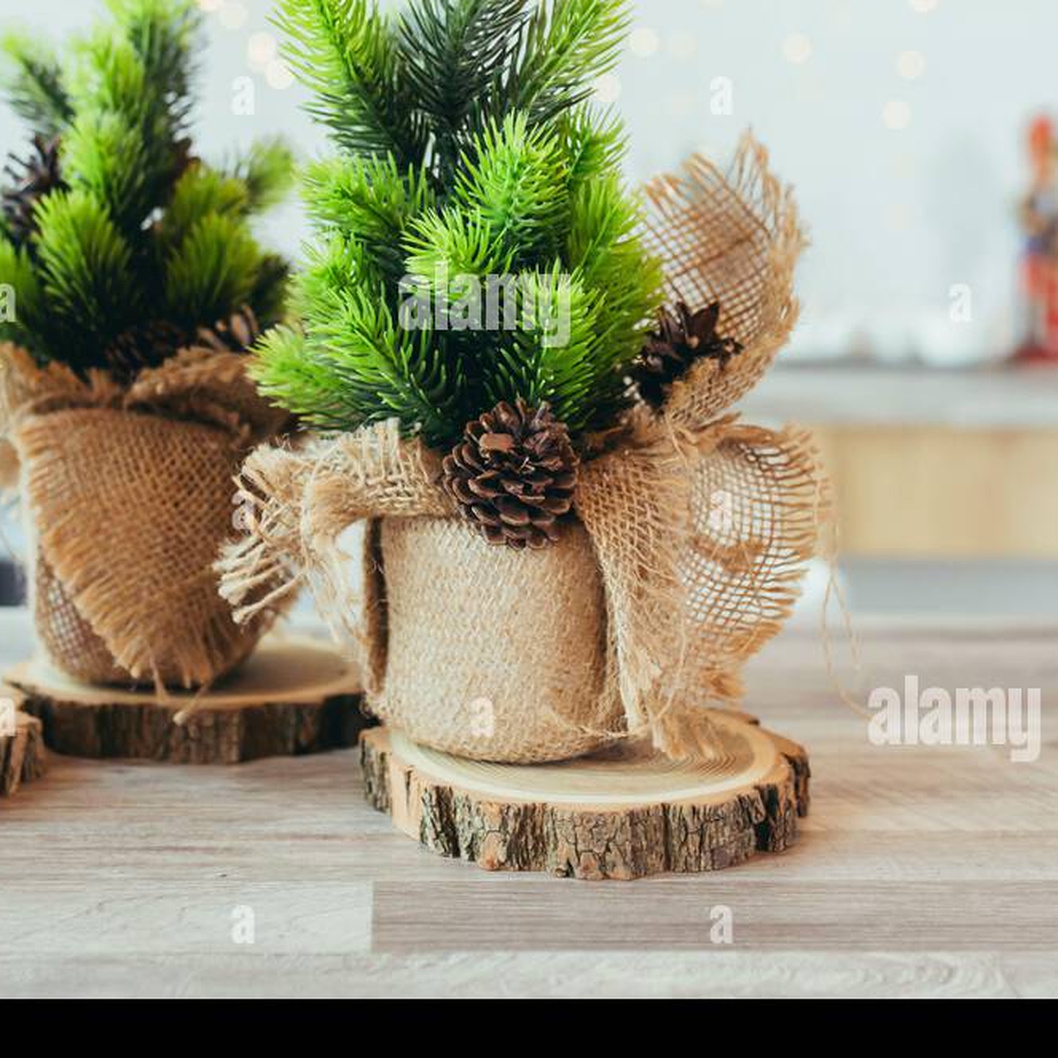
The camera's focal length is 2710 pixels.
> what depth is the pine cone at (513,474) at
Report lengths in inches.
21.8
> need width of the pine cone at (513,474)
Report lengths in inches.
1.2
